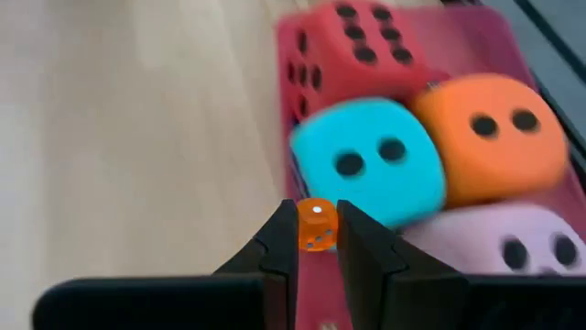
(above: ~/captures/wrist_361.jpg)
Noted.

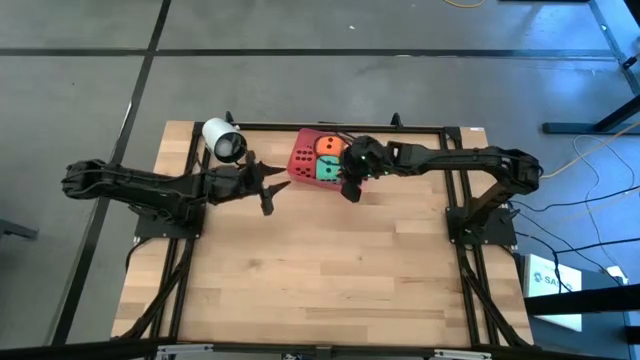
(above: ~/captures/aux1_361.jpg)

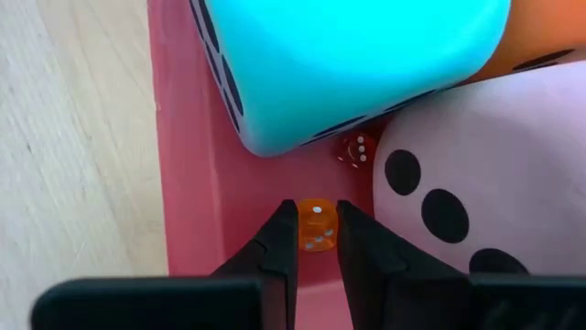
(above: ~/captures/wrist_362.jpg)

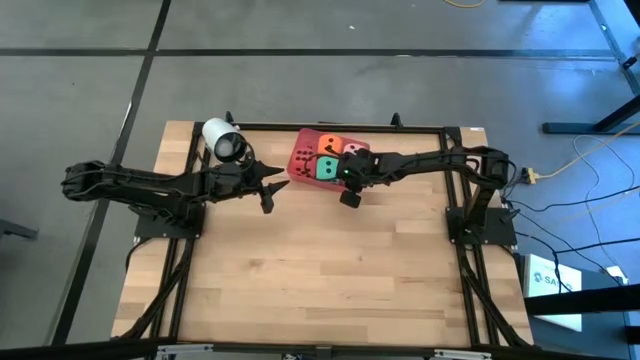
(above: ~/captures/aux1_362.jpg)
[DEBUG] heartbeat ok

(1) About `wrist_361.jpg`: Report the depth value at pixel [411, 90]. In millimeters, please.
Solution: 197
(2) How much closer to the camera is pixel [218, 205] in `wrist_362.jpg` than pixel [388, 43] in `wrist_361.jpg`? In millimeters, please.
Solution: 66
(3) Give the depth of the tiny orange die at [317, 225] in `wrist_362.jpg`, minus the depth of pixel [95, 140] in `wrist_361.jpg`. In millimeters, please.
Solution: -165
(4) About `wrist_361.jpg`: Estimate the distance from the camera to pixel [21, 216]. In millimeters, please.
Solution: 244
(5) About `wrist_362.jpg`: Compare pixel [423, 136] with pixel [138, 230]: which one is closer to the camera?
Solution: pixel [423, 136]
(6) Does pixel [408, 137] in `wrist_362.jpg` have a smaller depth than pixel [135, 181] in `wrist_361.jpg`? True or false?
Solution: true
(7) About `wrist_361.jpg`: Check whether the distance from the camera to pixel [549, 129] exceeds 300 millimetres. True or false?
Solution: false
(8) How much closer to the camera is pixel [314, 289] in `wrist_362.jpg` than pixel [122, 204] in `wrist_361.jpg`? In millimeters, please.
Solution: 109
